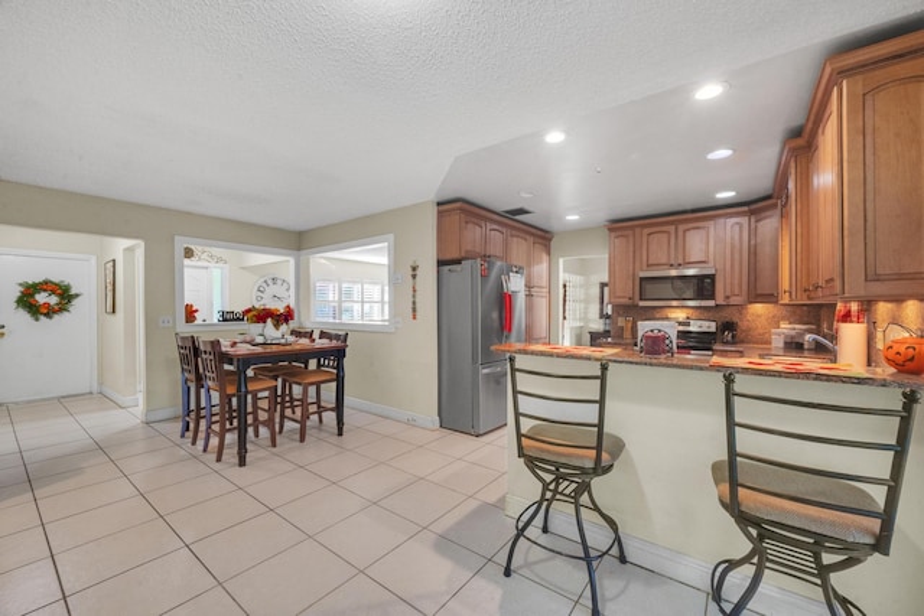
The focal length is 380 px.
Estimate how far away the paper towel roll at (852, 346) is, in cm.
204.3
